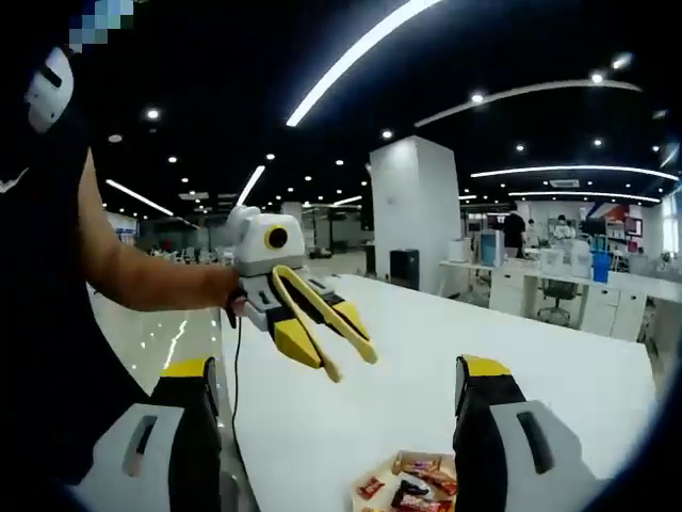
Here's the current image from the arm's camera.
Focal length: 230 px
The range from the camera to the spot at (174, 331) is 257 centimeters.
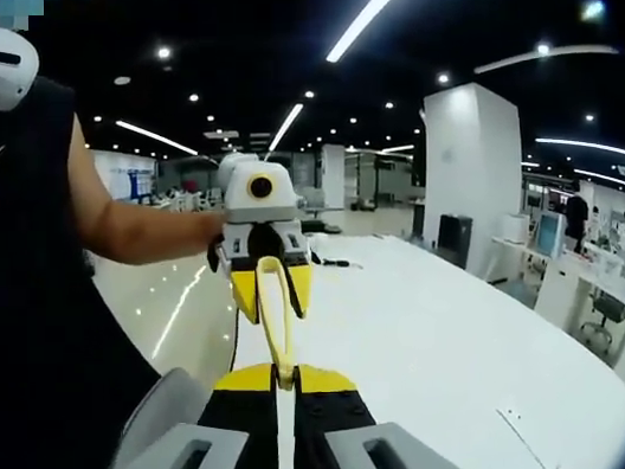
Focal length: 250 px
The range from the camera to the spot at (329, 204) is 587 centimeters.
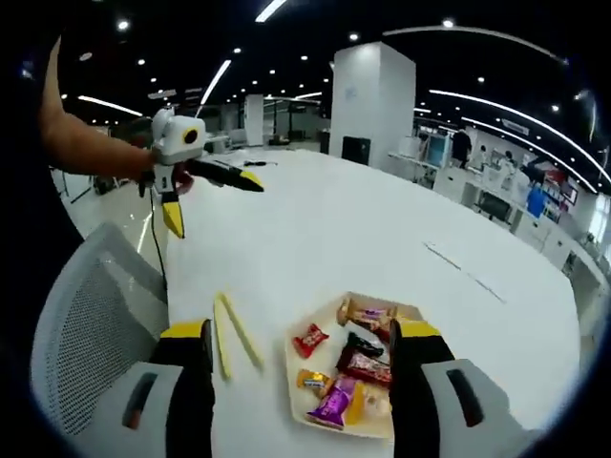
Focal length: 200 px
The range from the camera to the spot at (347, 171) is 112 centimeters.
